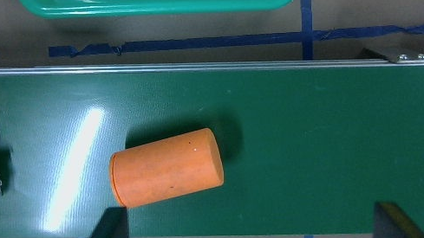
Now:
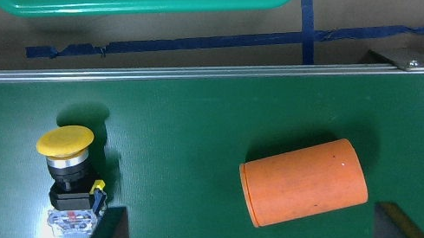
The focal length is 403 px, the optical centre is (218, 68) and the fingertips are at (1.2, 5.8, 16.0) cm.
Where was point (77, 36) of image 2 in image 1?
[96, 37]
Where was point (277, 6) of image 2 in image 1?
[278, 7]
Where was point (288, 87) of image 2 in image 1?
[285, 79]
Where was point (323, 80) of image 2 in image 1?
[317, 72]
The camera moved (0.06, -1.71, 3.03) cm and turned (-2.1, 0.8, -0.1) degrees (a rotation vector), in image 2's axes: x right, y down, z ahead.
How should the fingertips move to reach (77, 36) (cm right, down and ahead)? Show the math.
Same point in image 1: (96, 37)
Lens distortion: small, but the point shifts too little to triangulate reliably
Estimated depth ≈ 35.3 cm
Right of the camera = (x - centre x) × depth / focal length = (77 - 218) × 35.3 / 403 = -12.4 cm
Down from the camera = (y - centre y) × depth / focal length = (36 - 68) × 35.3 / 403 = -2.8 cm
Offset = (right, down, depth) - fingertips = (-12.4, -2.8, 35.3) - (1.2, 5.8, 16.0) = (-13.6, -8.6, 19.3) cm
Between the fingers? no
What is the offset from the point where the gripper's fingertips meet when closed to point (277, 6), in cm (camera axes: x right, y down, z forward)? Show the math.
Same point in image 1: (278, 7)
Lens distortion: small
Corrected for the turn = (278, 7) rotated by (2.1, -0.8, 0.1) degrees = (273, -8)
Parallax in y = -8 - 6 = -14 px
Pixels from centre = -8 - 68 = -76 px
Depth = (focal length × move down - pixels from centre × move ahead) / parallax = (403 × (-1.71) - (-76) × 3.03) / (-14) = (-689.13 - (-230.28)) / (-14) = -458.85 / (-14) = 32.8 cm
Right of the camera = (x - centre x) × depth / focal length = (277 - 218) × 32.8 / 403 = 4.8 cm
Down from the camera = (y - centre y) × depth / focal length = (6 - 68) × 32.8 / 403 = -5.0 cm
Offset = (right, down, depth) - fingertips = (4.8, -5.0, 32.8) - (1.2, 5.8, 16.0) = (3.6, -10.8, 16.8) cm
Between the fingers? no
